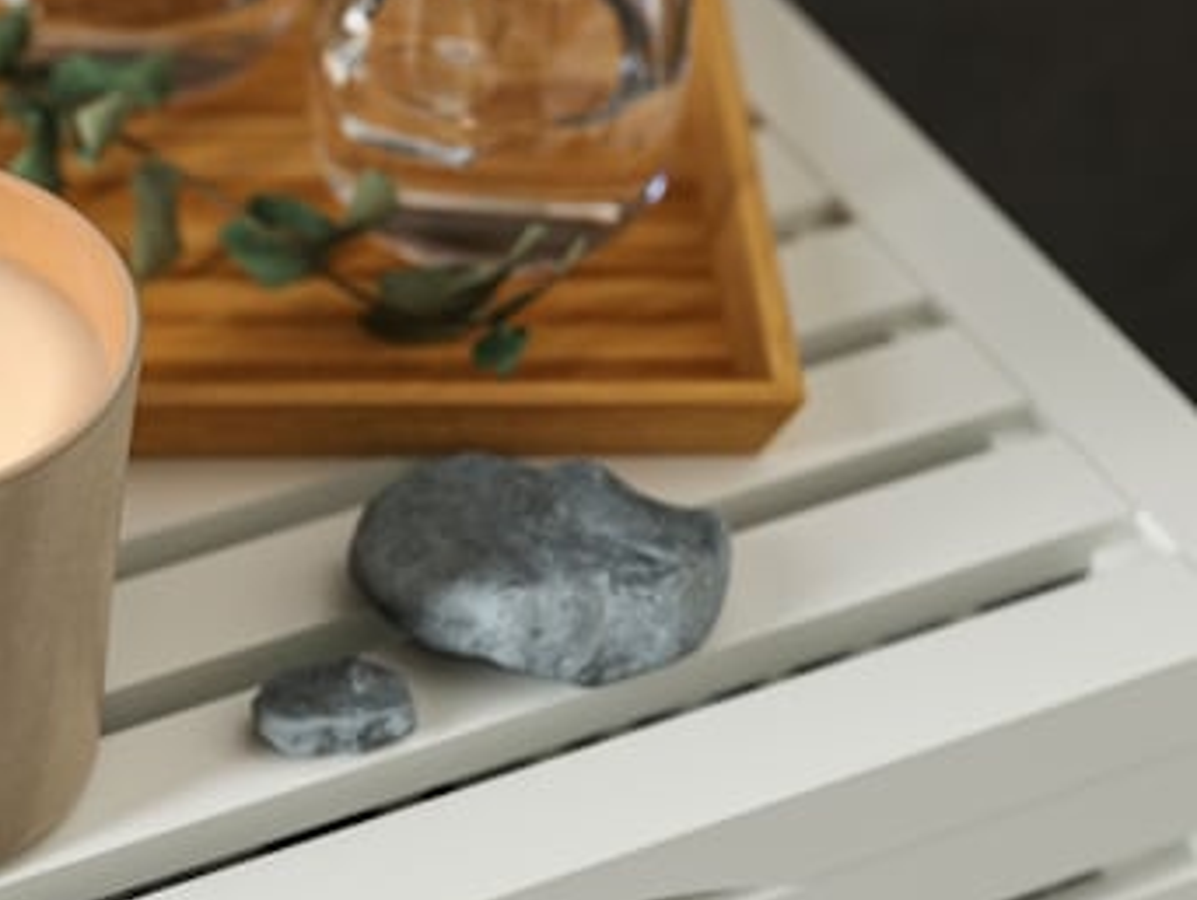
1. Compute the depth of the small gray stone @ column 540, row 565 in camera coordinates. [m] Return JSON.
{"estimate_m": 1.18}
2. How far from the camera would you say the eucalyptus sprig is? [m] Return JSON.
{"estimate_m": 1.27}
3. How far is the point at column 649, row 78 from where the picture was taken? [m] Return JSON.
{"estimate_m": 1.27}
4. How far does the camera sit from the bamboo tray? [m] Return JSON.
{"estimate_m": 1.27}
